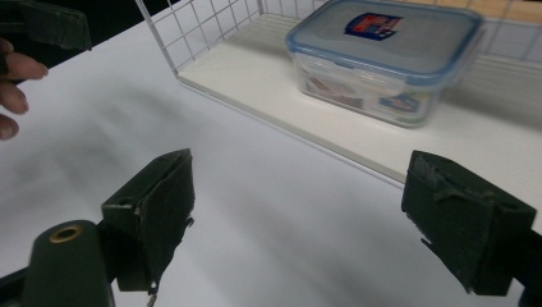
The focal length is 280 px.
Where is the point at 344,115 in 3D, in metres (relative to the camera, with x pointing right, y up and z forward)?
(0.061, 0.031, 0.226)

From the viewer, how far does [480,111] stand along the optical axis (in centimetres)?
20.1

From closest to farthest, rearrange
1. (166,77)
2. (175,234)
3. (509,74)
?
1. (175,234)
2. (509,74)
3. (166,77)

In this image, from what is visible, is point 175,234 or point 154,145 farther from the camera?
point 154,145

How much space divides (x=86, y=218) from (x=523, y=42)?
0.376 m

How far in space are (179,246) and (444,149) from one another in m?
0.193

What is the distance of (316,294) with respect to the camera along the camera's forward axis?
157mm

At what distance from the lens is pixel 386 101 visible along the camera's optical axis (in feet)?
0.634

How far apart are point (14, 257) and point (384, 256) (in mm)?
263

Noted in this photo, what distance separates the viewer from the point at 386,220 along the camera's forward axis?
0.177 metres

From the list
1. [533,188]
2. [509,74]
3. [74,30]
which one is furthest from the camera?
[509,74]

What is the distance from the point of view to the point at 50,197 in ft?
0.793

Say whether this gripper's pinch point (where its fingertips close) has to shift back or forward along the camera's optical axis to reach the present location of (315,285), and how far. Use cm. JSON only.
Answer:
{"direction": "forward", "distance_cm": 4.7}

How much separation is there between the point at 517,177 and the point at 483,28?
102mm

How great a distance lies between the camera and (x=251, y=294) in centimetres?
16.3

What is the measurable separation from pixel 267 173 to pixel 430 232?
0.146 meters

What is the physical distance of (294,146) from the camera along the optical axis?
0.232 meters

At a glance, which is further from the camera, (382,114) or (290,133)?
(290,133)

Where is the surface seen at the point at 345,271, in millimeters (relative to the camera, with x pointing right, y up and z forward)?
(44, -69, 162)

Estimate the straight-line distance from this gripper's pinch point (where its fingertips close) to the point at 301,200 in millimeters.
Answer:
90

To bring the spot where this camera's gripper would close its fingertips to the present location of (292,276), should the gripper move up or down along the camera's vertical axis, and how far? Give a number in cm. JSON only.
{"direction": "down", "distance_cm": 6.5}

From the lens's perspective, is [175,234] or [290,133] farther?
[290,133]

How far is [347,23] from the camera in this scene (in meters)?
0.216

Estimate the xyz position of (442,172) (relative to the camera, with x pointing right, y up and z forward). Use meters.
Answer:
(0.049, -0.005, 0.078)

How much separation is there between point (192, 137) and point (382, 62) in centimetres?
17.4

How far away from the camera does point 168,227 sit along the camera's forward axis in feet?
0.253

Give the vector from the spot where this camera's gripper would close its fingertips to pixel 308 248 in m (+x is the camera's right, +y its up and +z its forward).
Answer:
(0.015, -0.051, 0.062)
